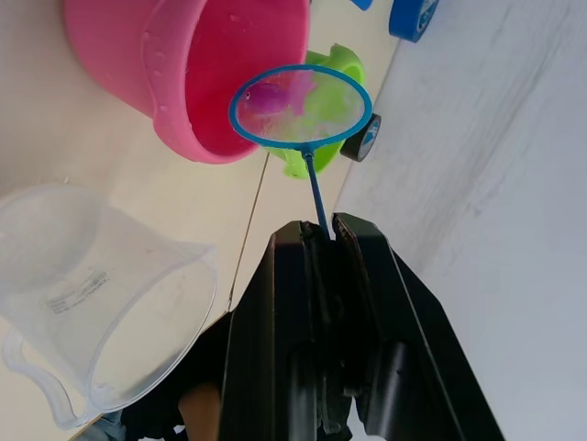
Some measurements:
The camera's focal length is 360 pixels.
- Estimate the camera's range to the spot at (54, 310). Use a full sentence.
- The spot at (54, 310) has a depth from the camera of 0.184 m.
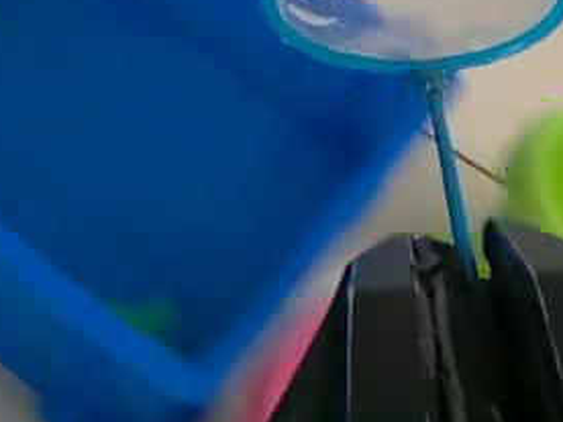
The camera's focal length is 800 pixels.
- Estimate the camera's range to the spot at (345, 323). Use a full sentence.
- The spot at (345, 323) has a depth from the camera of 0.070 m.
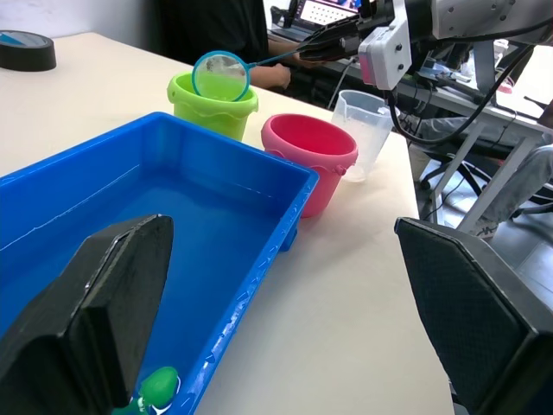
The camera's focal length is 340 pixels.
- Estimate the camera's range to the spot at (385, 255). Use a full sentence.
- The spot at (385, 255) has a depth from the camera of 0.355 m.
